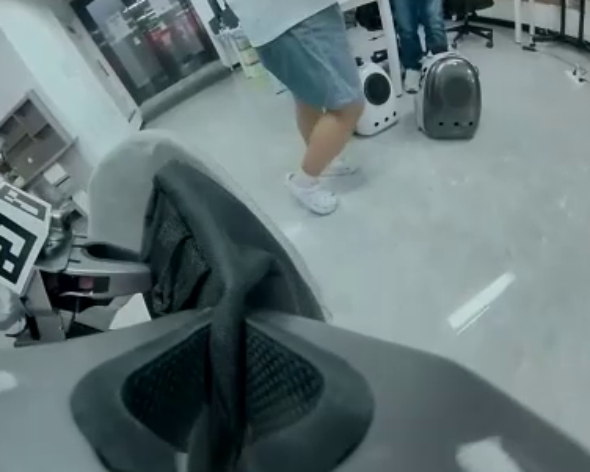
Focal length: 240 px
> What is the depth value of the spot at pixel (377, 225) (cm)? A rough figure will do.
105
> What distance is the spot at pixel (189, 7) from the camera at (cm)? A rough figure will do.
248
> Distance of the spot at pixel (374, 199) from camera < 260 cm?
yes
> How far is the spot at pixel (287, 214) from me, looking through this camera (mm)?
1217
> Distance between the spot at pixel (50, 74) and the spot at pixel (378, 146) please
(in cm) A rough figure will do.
281
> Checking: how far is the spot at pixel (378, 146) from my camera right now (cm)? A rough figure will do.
132
